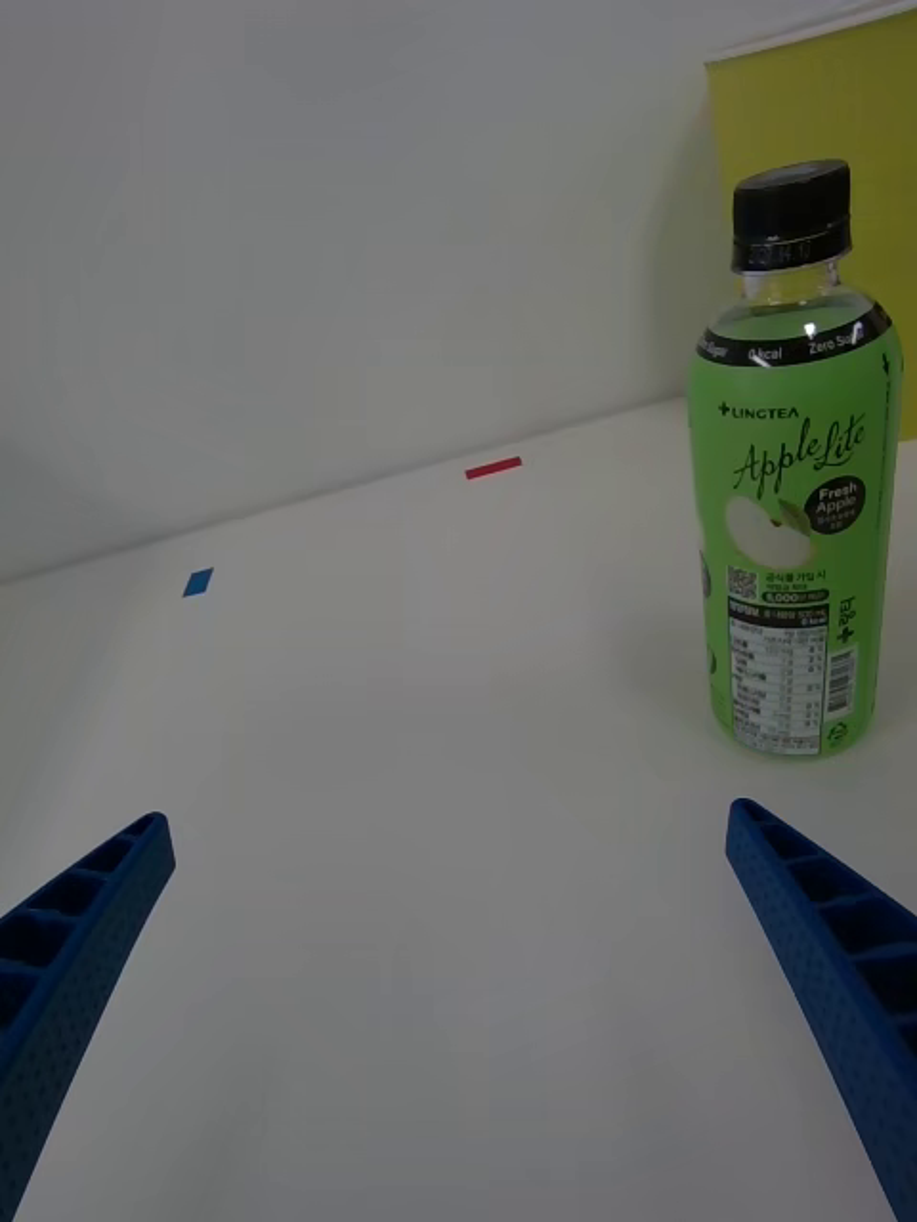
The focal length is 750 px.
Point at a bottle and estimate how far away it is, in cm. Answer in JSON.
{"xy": [793, 413], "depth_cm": 21.6}
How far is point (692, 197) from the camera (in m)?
0.55
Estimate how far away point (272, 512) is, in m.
0.67
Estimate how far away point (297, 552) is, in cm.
59.1
